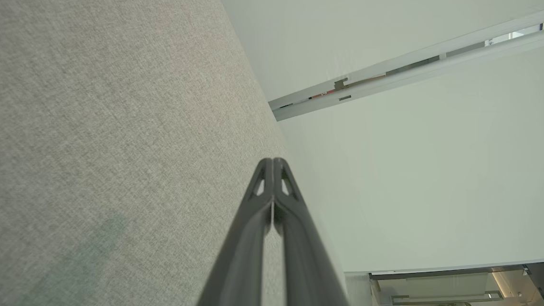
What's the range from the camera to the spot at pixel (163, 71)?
Its depth is about 193 millimetres.
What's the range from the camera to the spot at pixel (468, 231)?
Its depth is about 862 millimetres.
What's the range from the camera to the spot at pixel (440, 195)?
Its depth is about 797 millimetres.
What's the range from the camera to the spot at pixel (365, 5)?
Its depth is about 539 millimetres.
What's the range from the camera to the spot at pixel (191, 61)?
Its depth is about 232 millimetres.
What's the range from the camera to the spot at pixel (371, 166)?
Its depth is about 803 millimetres.
